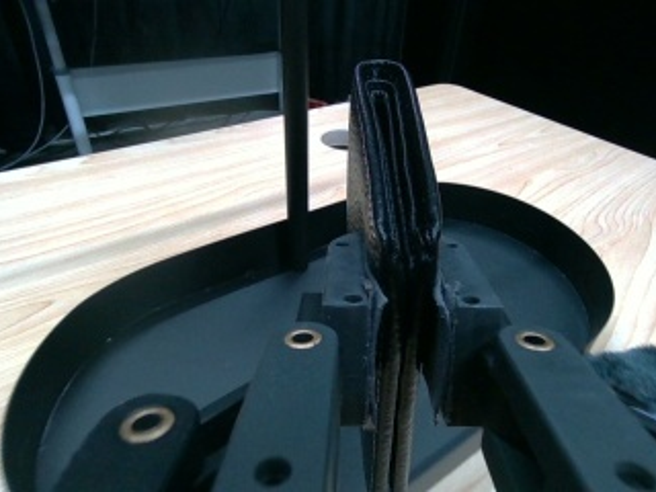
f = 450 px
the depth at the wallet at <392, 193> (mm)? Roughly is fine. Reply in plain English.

95 mm from the camera.

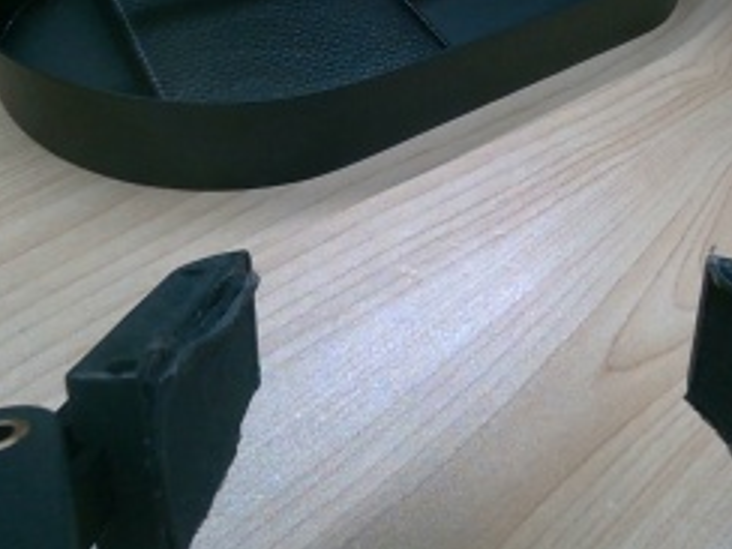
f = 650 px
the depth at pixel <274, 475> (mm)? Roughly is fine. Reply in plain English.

136 mm from the camera.

